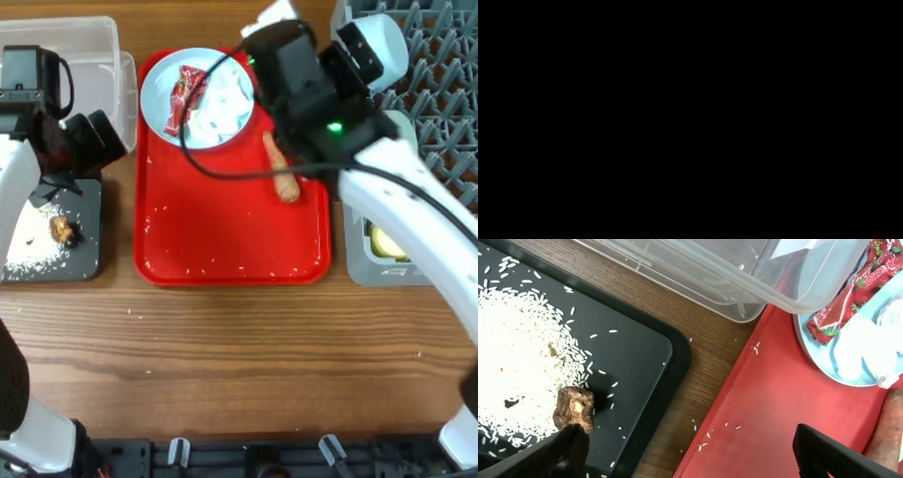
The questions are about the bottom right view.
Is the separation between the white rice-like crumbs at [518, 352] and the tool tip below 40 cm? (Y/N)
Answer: Y
